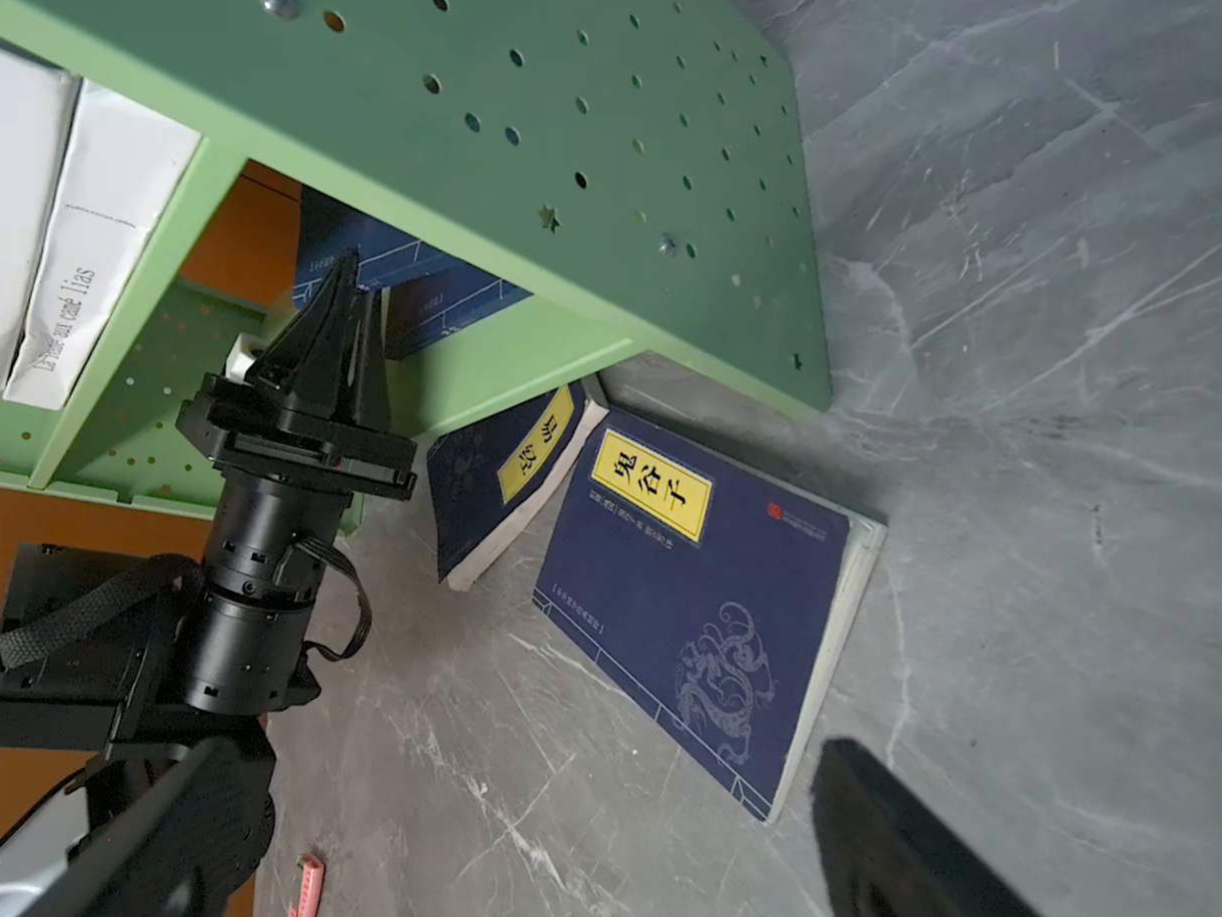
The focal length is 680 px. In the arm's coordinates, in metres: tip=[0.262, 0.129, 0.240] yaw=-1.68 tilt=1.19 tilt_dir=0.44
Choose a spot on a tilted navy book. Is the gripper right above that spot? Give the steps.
Tilted navy book: at (499, 484)
Spot straight below the gripper: (1063, 745)
Offset right in the picture ≈ -0.294 m
Offset up in the picture ≈ 0.156 m
Picture right, in the arm's axes = (cos(yaw), sin(yaw)) = (cos(-1.68), sin(-1.68)) = (-0.109, -0.994)
Picture up, in the arm's axes = (-sin(yaw), cos(yaw)) = (0.994, -0.109)
Move = offset right × picture right + offset up × picture up = -0.294 × (-0.109, -0.994) + 0.156 × (0.994, -0.109) = (0.187, 0.275) m
Goal = tip + move = (0.262, 0.129) + (0.187, 0.275) = (0.449, 0.404) m
Length of the move = √(0.187² + 0.275²) = 0.333 m
Lined up (within 0.02 m)? 0.333 ≥ 0.02, so no
